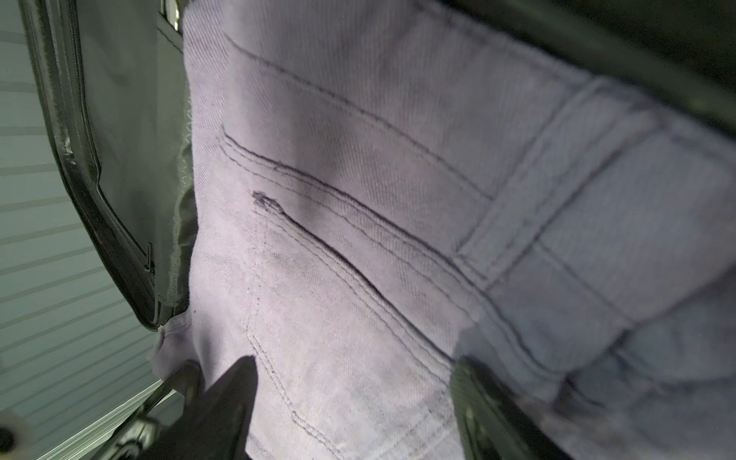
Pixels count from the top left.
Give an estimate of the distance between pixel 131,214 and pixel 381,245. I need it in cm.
Approximately 34.8 centimetres

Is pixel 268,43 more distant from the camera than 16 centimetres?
No

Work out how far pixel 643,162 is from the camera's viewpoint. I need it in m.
Approximately 0.051 metres

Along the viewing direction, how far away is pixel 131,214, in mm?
Approximately 309 millimetres

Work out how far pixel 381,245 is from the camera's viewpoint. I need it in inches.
Approximately 3.9 inches

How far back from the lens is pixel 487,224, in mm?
Approximately 73 millimetres

